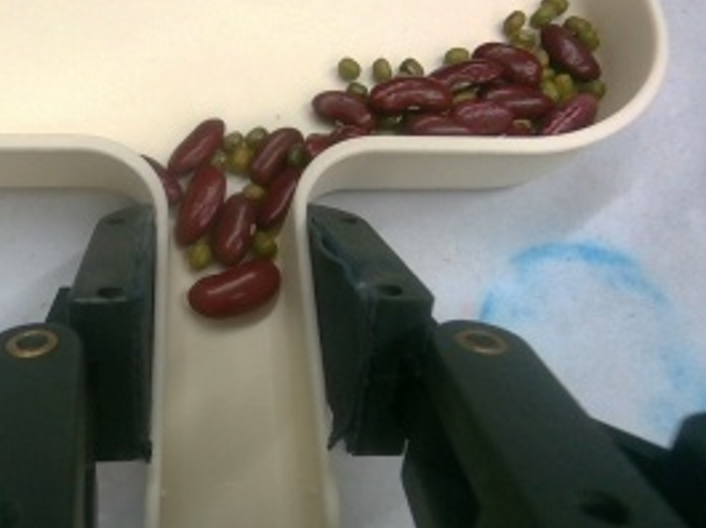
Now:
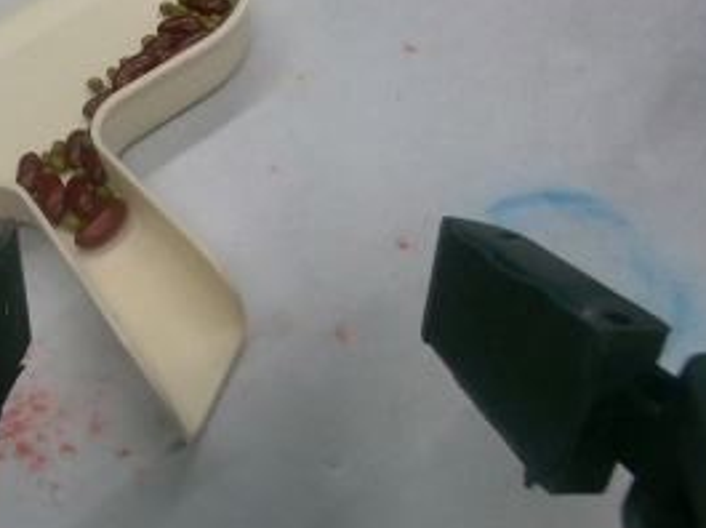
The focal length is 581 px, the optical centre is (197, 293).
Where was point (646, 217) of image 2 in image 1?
[685, 295]
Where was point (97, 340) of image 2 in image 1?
hidden
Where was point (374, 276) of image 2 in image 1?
hidden
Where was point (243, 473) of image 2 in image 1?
out of view
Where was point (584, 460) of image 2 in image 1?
on the gripper
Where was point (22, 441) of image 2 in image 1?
out of view
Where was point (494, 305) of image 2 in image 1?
on the gripper
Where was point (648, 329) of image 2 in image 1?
on the gripper
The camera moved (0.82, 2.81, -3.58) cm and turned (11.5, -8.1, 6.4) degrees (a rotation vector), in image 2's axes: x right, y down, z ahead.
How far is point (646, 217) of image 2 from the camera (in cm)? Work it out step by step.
Same point in image 1: (685, 295)
Lens distortion: small
Corrected for the turn = (685, 295) rotated by (-11.5, 8.1, -6.4) degrees = (856, 353)
Parallax in x = 856 − 646 = 210 px
Pixels from centre = 856 − 197 = 659 px
Depth = (focal length × move right − pixels from centre × move ahead) / parallax = (581 × 0.82 − 659 × (-3.58)) / 210 = (476.42 − (-2359.22)) / 210 = 2835.64 / 210 = 13.5 cm
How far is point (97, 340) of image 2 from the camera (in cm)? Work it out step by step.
Same point in image 1: hidden, so can't triangulate
Depth by eye ≈ 14.4 cm
